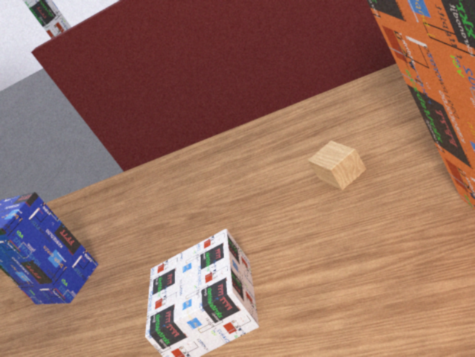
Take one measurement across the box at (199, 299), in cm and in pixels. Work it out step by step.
True span ≈ 11.4 cm
Edges: (146, 326), (251, 273)
Apparent span = sqrt((251 - 146)^2 + (326 - 273)^2) = 118 px
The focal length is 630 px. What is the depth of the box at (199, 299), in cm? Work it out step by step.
Distance from the camera = focal length * true span / apparent span = 630 * 11.4 / 118 = 60.9 cm
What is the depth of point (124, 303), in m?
0.720
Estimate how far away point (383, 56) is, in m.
1.073
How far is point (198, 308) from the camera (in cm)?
55.2
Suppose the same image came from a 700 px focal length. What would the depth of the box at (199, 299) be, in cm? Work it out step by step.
Distance from the camera = focal length * true span / apparent span = 700 * 11.4 / 118 = 67.6 cm
